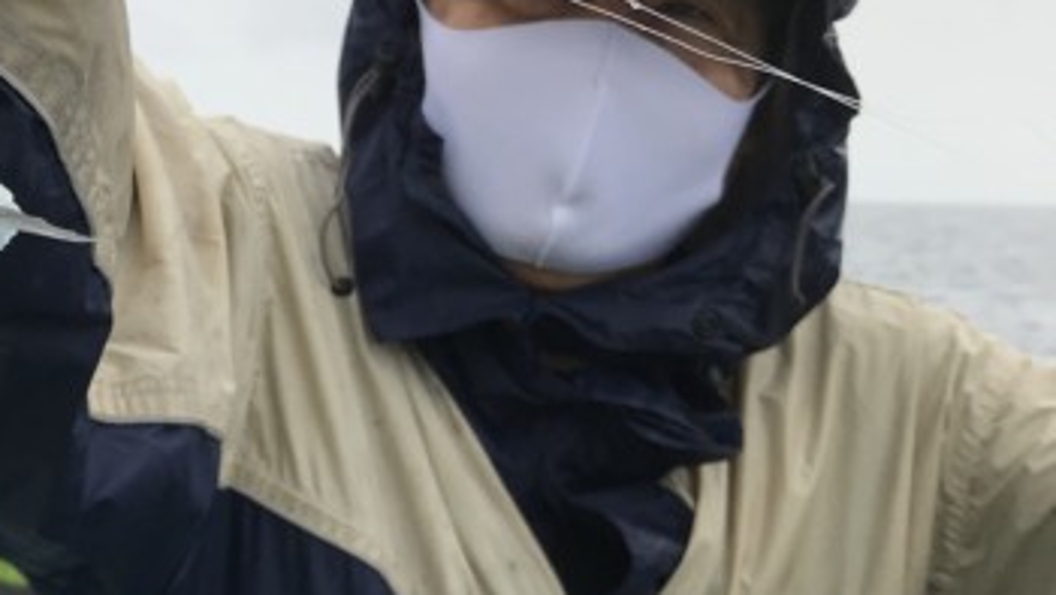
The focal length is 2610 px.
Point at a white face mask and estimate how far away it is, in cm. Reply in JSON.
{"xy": [574, 140], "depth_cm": 106.7}
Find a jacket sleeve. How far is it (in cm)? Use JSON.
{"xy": [61, 137], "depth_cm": 91.5}
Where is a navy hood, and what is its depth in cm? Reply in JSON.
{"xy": [792, 179], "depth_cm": 109.2}
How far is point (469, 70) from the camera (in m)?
1.08
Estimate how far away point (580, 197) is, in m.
1.07
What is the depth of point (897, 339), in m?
1.09
